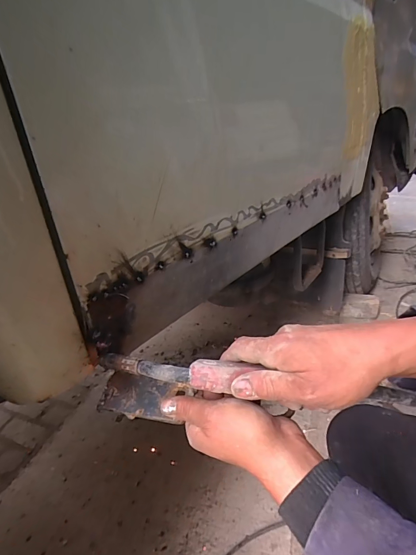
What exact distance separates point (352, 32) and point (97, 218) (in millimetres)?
790

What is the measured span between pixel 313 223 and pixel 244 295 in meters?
0.272

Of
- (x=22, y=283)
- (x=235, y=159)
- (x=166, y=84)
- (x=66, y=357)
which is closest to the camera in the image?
(x=22, y=283)

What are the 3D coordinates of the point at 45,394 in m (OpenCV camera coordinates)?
(-0.183, 0.131, 0.369)

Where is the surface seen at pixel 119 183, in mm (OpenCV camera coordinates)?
(-99, -105, 365)

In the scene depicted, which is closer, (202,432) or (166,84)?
(202,432)

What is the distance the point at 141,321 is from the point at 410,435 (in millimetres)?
450

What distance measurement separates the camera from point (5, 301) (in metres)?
0.302

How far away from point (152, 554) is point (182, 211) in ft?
2.558

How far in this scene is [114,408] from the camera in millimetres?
368

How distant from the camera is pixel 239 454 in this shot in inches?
11.80

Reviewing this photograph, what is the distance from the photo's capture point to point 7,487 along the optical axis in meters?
1.036

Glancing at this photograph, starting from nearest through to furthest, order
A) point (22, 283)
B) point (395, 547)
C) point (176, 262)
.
point (395, 547) < point (22, 283) < point (176, 262)

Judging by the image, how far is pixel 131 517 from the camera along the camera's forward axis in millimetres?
841

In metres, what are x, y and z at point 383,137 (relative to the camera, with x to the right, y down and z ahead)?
(0.785, -0.626, 1.474)

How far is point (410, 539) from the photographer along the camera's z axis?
24.7 centimetres

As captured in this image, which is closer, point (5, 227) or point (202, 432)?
point (5, 227)

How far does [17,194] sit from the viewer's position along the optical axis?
28.5cm

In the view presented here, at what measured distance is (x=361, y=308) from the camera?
4.272 feet

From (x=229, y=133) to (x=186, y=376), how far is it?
1354mm

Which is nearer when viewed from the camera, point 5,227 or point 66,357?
point 5,227

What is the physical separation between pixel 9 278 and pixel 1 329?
0.052 meters

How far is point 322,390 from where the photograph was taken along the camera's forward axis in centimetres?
27.8
